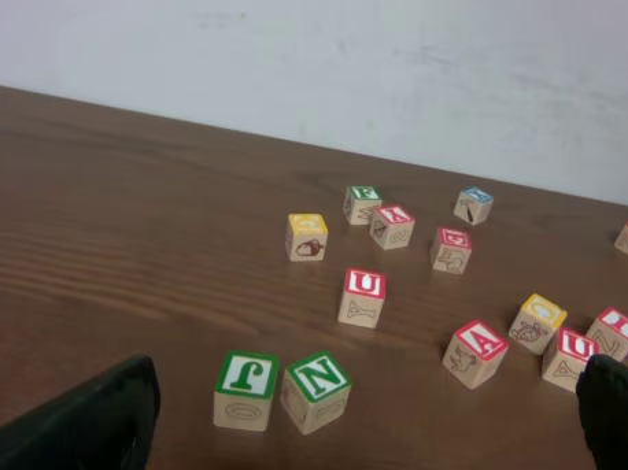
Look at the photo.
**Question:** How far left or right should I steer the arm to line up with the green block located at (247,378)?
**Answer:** The arm's lateral step to align the jaws with the green block located at (247,378) is 6.5 cm to the left.

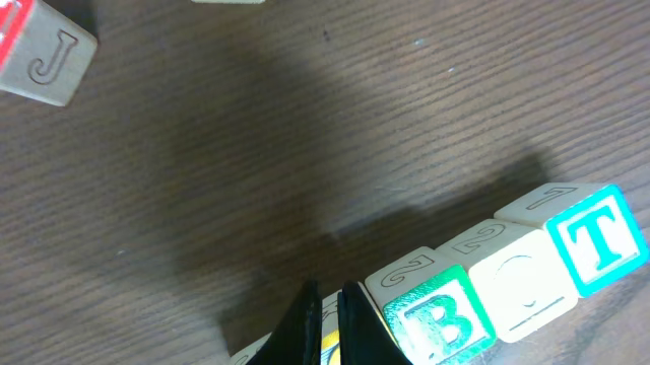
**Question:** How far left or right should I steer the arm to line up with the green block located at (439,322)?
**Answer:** The arm's lateral step to align the jaws with the green block located at (439,322) is 3.7 cm to the right.

